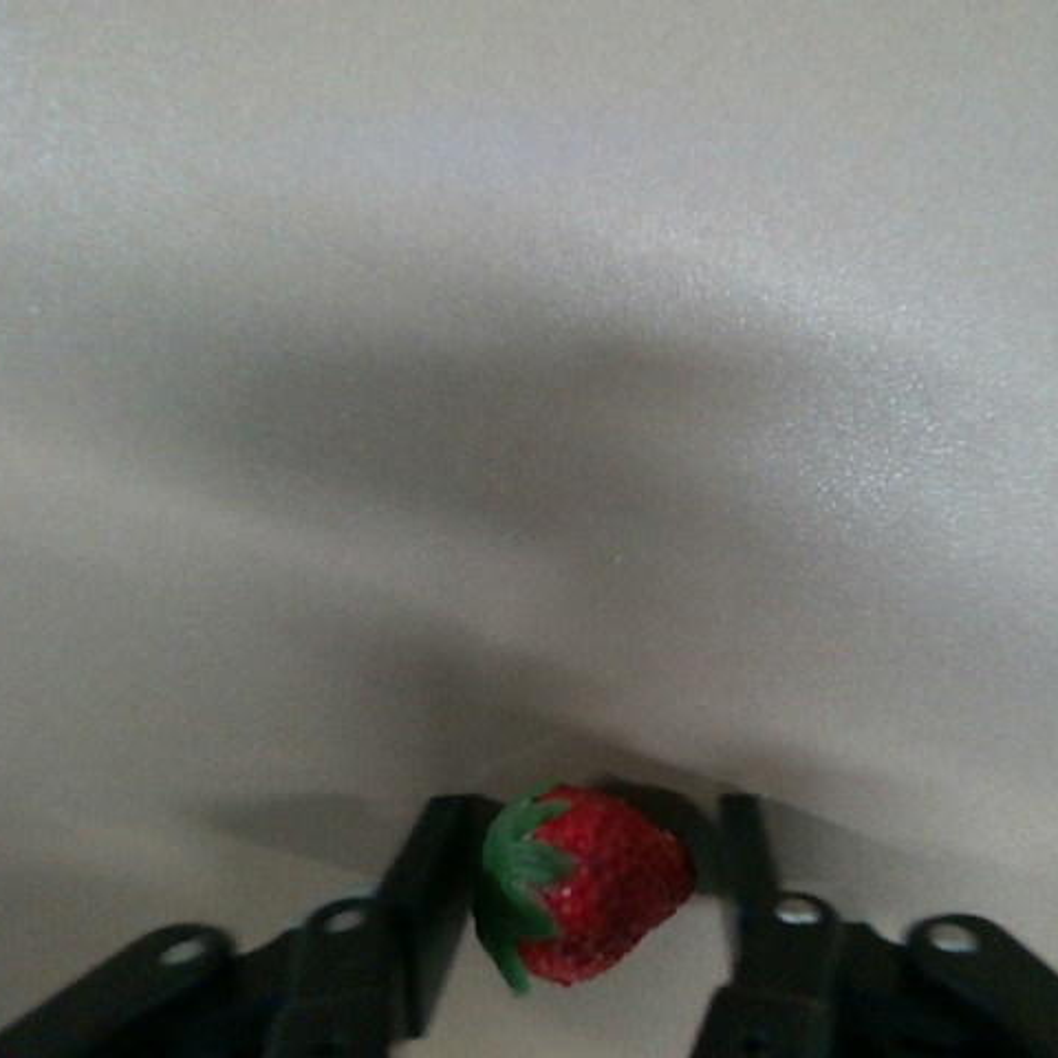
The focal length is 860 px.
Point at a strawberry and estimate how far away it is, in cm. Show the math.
Position in the image: (585, 876)
Edges: (487, 949), (642, 814)
Span in the image = sqrt((642 - 487)**2 + (949 - 814)**2) = 206 px
Physical span ~ 3.1 cm
Depth = focal length * physical span / span in the image = 860 * 3.1 / 206 = 12.9 cm
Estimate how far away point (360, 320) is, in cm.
14.0
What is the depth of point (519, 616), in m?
0.15
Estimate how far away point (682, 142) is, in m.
0.14
